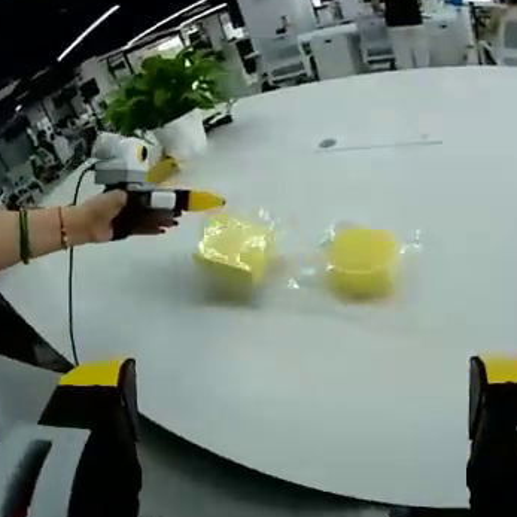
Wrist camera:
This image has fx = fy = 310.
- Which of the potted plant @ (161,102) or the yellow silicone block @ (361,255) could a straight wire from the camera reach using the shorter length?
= the yellow silicone block
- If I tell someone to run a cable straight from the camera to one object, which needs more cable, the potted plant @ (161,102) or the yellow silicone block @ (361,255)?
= the potted plant
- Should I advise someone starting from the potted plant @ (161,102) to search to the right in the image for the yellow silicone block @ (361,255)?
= yes
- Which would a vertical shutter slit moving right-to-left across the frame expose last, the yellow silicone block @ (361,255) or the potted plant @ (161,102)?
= the potted plant
